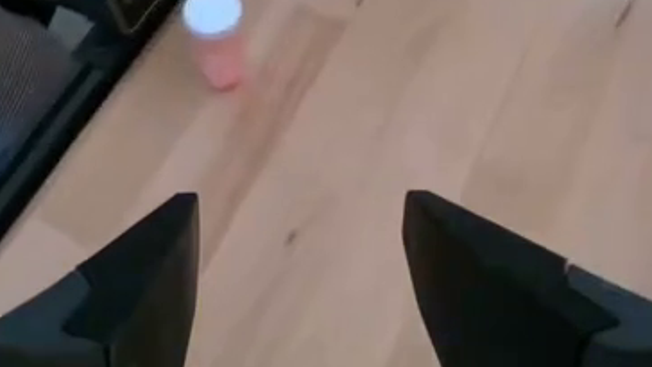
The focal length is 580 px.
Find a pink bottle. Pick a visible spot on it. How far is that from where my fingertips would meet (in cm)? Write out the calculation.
Where the fingertips would meet: pixel (318, 220), depth ≈ 10.9 cm
Pink bottle: pixel (214, 8), depth ≈ 27.0 cm
Ahead = object depth - fingertip depth = 27.0 - 10.9 = 16.1 cm
Right of the fingertips ≈ -3.3 cm
Down from the fingertips ≈ -7.1 cm
Straight-line distance = √(ahead² + right² + down²) = √(16.1² + (-3.3)² + (-7.1)²) = 17.9 cm
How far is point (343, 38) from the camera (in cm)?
33.3
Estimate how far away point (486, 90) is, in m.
0.315
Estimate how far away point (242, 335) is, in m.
0.266
